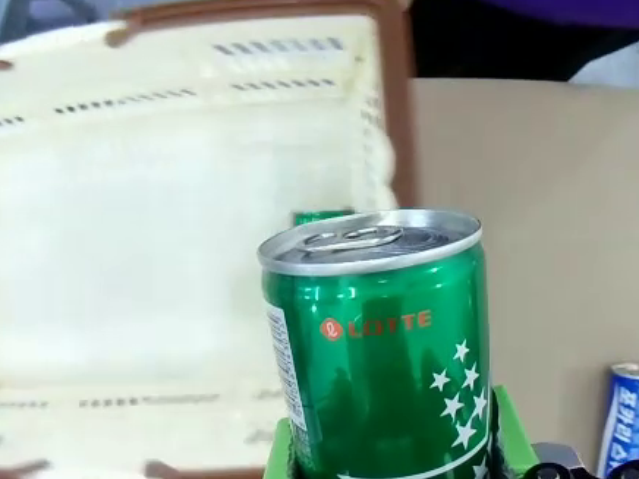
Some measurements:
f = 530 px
The distance from the camera to the blue can at (628, 416) comes out to 42 centimeters.
The blue can at (628, 416) lies at a distance from pixel (172, 290) of about 44 centimeters.
Along the camera's viewing axis, the green can at (381, 394) is 10 centimeters out.
Along the camera's viewing axis, pixel (90, 65) is 30 centimeters out.
Taking depth into account, pixel (368, 469) and the green can at (381, 394) are 2 centimeters apart.
In this image, the depth of pixel (172, 290) is roughly 45 centimeters.
Pixel (368, 469) sits 11 centimeters from the camera.
The z-distance from the camera to pixel (182, 91) is 39 centimeters.
